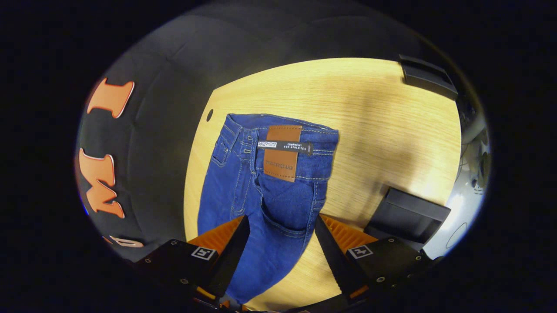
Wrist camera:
**distance camera point (318, 204)
A. 36.6 cm B. 21.9 cm C. 13.1 cm D. 61.3 cm**
C.

**Guess how far point (295, 239) is from the lens.
A. 13.7 cm B. 58.3 cm C. 28.2 cm**
A.

**How far does point (297, 237) lie from the point of view of this shot?
A. 13.5 cm B. 7.2 cm**
A.

**distance from camera to point (310, 222)?
A. 13.2 cm B. 8.3 cm**
A.

**Can you tell how far point (335, 160) is from the camera?
A. 19.5 cm B. 12.9 cm C. 8.6 cm**
B.

